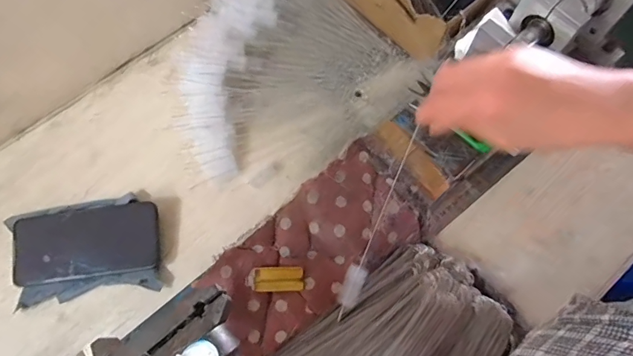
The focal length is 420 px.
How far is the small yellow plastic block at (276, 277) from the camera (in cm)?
41.4
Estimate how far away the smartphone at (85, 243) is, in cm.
48.1
